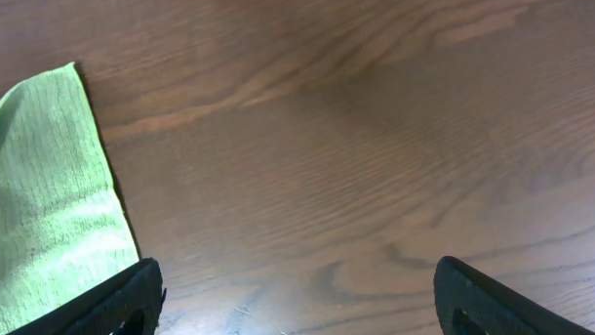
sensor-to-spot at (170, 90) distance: 33.9 cm
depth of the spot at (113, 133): 33.0 cm
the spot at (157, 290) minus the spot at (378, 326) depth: -21.1 cm
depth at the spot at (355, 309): 30.6 cm
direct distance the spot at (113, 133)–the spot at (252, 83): 15.6 cm
